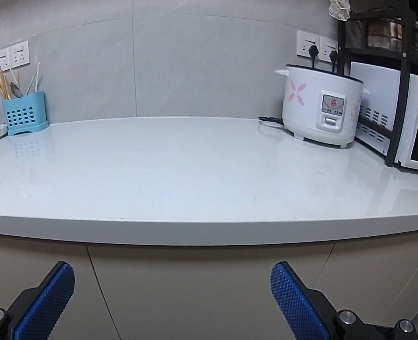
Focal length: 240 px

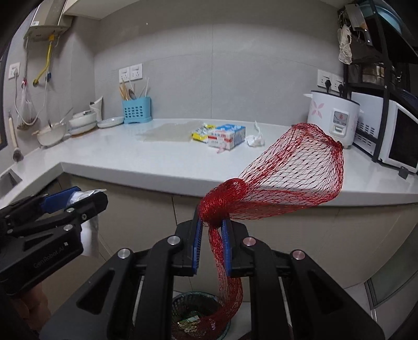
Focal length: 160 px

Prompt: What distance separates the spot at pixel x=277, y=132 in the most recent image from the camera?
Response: 59.8 centimeters

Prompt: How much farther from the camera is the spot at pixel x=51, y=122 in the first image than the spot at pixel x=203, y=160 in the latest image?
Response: 37.5 centimeters

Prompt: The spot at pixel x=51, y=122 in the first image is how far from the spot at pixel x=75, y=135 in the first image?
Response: 24.4 centimeters

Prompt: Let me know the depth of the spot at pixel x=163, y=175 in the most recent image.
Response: 28.9 centimeters

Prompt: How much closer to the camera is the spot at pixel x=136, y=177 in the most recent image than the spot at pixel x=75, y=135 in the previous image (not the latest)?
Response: 28.4 centimeters

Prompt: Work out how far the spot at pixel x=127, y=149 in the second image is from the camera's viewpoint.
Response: 41.2 centimeters

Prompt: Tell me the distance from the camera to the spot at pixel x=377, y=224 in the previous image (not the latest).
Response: 31.9 centimeters

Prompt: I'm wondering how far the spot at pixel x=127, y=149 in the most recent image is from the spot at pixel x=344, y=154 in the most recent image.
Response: 71.2 centimeters

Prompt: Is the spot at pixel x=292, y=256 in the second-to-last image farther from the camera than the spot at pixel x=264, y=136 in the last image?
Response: no

